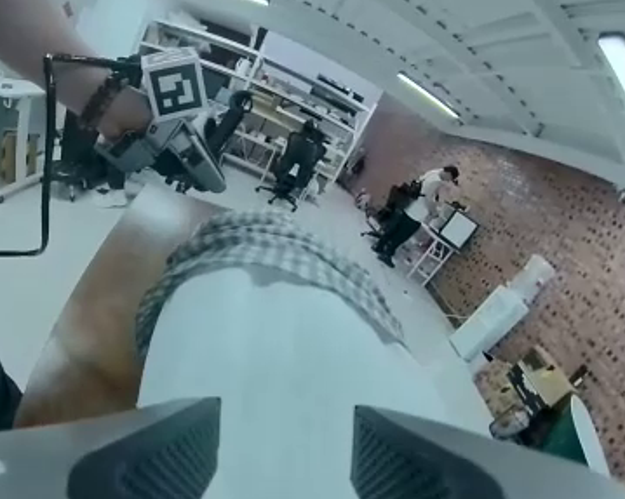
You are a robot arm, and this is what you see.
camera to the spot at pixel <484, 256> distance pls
3.27 m
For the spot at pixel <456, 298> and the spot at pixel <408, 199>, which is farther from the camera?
The spot at pixel <408, 199>
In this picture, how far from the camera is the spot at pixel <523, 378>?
1.87 m
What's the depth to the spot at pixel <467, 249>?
3.58 m
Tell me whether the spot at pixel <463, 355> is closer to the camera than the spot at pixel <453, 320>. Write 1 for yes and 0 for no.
1
